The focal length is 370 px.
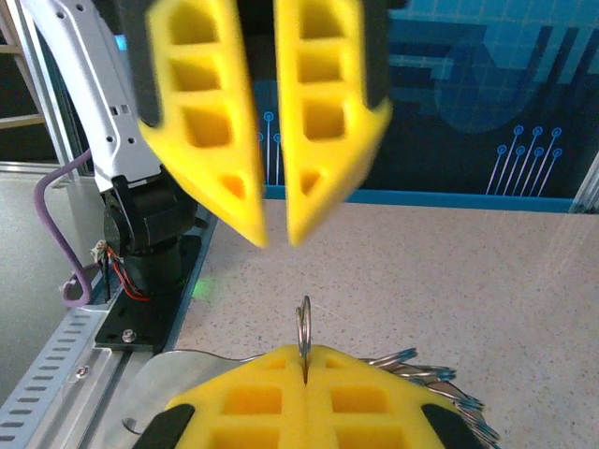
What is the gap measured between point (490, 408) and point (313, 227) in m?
0.35

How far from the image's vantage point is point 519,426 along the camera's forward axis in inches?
12.98

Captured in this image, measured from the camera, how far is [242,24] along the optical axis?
0.12 m

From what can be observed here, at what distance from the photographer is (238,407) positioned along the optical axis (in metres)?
0.07

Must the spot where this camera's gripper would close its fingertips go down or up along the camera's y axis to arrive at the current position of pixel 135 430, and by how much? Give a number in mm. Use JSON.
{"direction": "down", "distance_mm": 136}

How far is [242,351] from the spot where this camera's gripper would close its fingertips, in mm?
310

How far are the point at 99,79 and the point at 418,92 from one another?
0.52 meters

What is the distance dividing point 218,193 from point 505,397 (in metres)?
0.39

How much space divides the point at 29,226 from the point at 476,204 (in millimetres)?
792

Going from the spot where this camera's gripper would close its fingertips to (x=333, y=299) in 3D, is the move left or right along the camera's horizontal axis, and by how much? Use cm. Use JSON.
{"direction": "right", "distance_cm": 3.9}

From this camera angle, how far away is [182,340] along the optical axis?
1.271ft

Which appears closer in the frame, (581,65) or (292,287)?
(292,287)

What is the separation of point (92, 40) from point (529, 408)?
528 mm

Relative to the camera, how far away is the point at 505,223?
2.105 ft

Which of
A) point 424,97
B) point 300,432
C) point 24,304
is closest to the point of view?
point 300,432

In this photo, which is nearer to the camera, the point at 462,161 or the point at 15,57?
the point at 462,161

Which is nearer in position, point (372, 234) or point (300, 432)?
point (300, 432)

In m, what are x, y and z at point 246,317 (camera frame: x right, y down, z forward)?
(-0.062, 0.103, 0.421)

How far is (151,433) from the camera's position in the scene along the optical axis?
5.6cm

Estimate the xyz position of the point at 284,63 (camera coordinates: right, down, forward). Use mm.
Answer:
(-4, -38, 85)

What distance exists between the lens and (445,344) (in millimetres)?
405

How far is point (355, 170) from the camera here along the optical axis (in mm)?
91

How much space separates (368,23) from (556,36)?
2.321 feet

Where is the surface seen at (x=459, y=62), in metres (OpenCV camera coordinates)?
(0.270, -0.284, 0.620)

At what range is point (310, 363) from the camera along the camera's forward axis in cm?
7.9

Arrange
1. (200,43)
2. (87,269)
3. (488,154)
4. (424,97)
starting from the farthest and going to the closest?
(488,154) → (424,97) → (87,269) → (200,43)

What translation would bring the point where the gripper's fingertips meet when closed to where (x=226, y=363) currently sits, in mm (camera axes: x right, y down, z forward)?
(-76, 100, 272)
